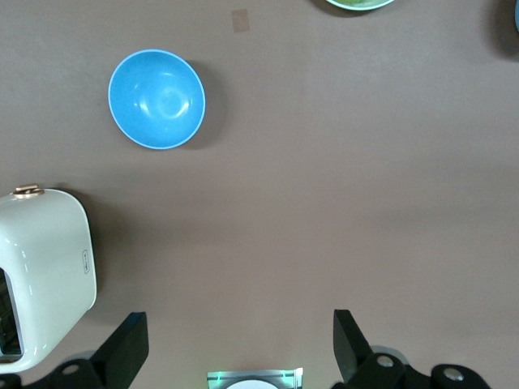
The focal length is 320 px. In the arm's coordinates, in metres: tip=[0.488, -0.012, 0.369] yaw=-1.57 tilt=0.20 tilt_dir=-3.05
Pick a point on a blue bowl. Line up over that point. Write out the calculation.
Blue bowl: pixel (156, 91)
Going straight down, the gripper lands at: (250, 170)
Offset right in the picture ≈ -0.141 m
Offset up in the picture ≈ 0.129 m
Picture right, in the arm's axes = (cos(yaw), sin(yaw)) = (cos(-1.57), sin(-1.57)) = (0.001, -1.000)
Picture up, in the arm's axes = (-sin(yaw), cos(yaw)) = (1.000, 0.001)
Move = offset right × picture right + offset up × picture up = -0.141 × (0.001, -1.000) + 0.129 × (1.000, 0.001) = (0.129, 0.141) m
Target = tip + move = (0.488, -0.012) + (0.129, 0.141) = (0.617, 0.129) m
Length of the move = √(0.129² + 0.141²) = 0.191 m
Lined up before moving (within 0.02 m)? 0.191 ≥ 0.02, so no
